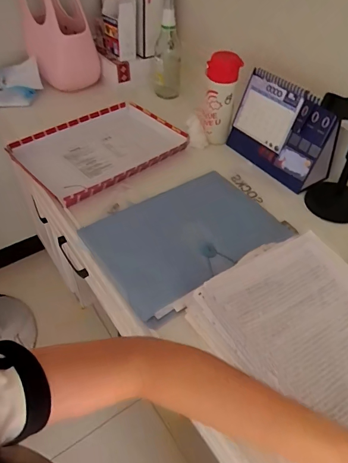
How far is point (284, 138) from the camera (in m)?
0.719
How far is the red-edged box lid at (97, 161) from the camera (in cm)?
82.9
